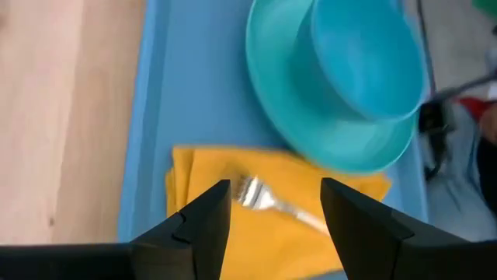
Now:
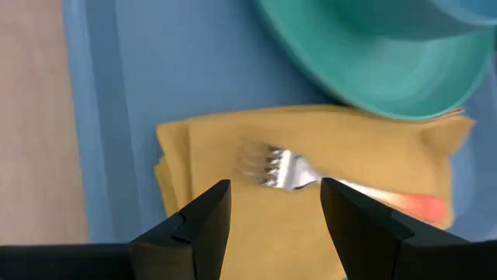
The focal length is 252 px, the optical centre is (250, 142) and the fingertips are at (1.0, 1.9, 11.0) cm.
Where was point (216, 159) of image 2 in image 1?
[207, 177]
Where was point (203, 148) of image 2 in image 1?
[200, 167]
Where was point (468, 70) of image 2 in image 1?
[397, 146]
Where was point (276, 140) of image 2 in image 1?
[249, 171]
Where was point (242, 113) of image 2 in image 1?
[230, 148]
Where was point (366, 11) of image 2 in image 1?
[318, 98]
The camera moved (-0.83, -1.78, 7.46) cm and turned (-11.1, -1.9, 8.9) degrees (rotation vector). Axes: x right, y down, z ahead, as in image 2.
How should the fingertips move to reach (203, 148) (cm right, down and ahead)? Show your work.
In image 1: (200, 167)
Lens distortion: small
With the camera's turn undone = (200, 167) rotated by (11.1, 1.9, -8.9) degrees = (209, 125)
Disparity in y = 125 - 148 = -23 px
Pixels from centre = 125 - 142 = -17 px
Depth = (focal length * move down - pixels from centre * move ahead) / disparity = (252 * (-1.78) - (-17) * 7.46) / (-23) = (-448.56 - (-126.82)) / (-23) = -321.74 / (-23) = 14.0 cm
Right of the camera = (x - centre x) * depth / focal length = (203 - 250) * 14.0 / 252 = -2.6 cm
Down from the camera = (y - centre y) * depth / focal length = (148 - 142) * 14.0 / 252 = 0.3 cm
Offset = (right, down, depth) - fingertips = (-2.6, 0.3, 14.0) - (1.0, 1.9, 11.0) = (-3.6, -1.6, 3.0) cm
Between the fingers? no
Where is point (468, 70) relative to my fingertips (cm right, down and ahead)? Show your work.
In image 1: (397, 146)
Lens distortion: small
With the camera's turn undone = (397, 146) rotated by (11.1, 1.9, -8.9) degrees = (407, 72)
Disparity in x = 407 - 468 = -61 px
Pixels from centre = 407 - 250 = 157 px
Depth = (focal length * move right - pixels from centre * move ahead) / disparity = (252 * (-0.83) - 157 * 7.46) / (-61) = (-209.16 - 1171.22) / (-61) = -1380.38 / (-61) = 22.6 cm
Right of the camera ~ 19.8 cm
Down from the camera ~ -6.6 cm
Offset = (right, down, depth) - fingertips = (19.8, -6.6, 22.6) - (1.0, 1.9, 11.0) = (18.8, -8.5, 11.6) cm
Between the fingers? no
